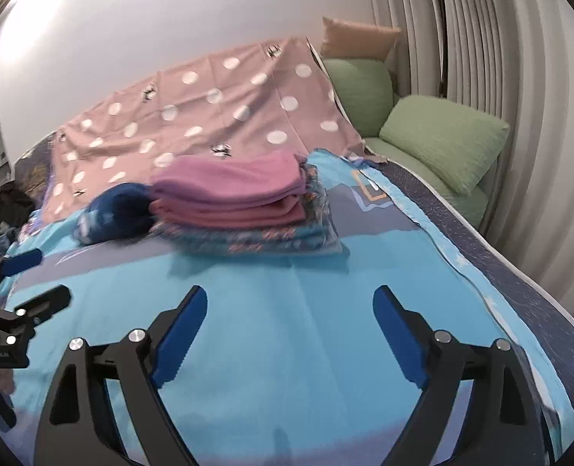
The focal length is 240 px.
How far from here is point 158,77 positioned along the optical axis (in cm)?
80.2

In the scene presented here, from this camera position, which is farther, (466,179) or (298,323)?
(466,179)

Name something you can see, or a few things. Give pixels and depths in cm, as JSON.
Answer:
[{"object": "tan pillow", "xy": [355, 36], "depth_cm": 77.8}]

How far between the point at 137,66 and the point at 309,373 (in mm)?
1343

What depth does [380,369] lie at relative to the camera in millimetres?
175

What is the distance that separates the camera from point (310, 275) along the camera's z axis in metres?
0.271

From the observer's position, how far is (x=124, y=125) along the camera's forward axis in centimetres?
79.2

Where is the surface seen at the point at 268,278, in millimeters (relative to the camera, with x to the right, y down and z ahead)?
(-21, 51, 262)

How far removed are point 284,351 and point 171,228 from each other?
0.613 feet

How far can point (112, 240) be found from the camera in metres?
0.349

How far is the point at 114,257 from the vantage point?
306mm

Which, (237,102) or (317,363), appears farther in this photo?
(237,102)

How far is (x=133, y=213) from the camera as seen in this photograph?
335mm

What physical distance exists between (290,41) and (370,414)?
4.088 ft

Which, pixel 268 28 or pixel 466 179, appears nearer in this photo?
pixel 466 179

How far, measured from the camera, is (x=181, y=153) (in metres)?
0.718

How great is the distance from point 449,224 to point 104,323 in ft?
1.956

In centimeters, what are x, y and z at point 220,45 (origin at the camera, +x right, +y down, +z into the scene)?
(-31.7, -88.1, 83.3)
